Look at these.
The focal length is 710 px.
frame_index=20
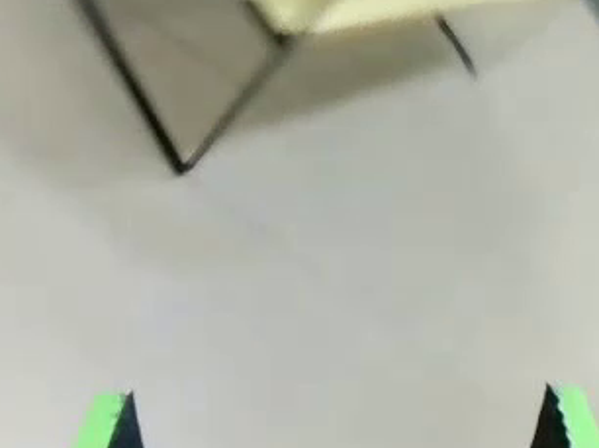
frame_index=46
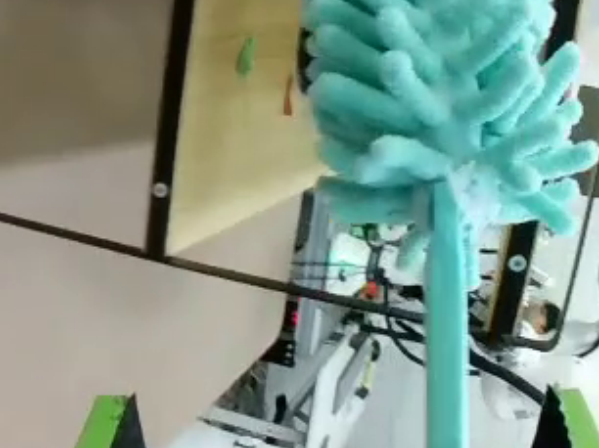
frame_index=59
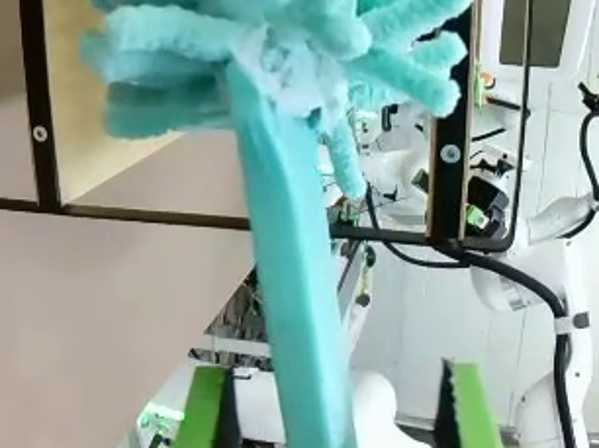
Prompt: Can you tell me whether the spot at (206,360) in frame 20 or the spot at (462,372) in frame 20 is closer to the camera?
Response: The spot at (206,360) in frame 20

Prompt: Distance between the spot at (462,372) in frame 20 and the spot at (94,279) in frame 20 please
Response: Approx. 31.0 cm

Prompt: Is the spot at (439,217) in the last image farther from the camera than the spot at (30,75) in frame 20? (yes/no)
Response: No

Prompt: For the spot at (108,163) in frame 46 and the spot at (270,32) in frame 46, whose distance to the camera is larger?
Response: The spot at (108,163) in frame 46

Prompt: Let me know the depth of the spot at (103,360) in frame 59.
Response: Approx. 69.5 cm

